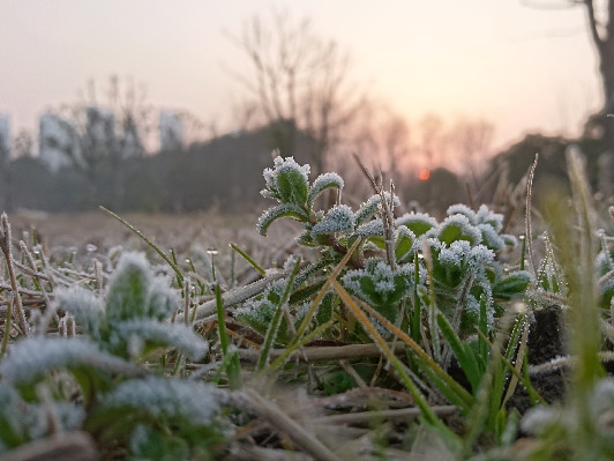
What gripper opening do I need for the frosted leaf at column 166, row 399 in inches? 0.3 inches
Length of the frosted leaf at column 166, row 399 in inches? 0.8 inches
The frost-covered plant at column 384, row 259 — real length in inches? 2.8 inches
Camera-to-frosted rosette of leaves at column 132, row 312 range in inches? 7.1 inches
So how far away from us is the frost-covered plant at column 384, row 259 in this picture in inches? 10.0 inches
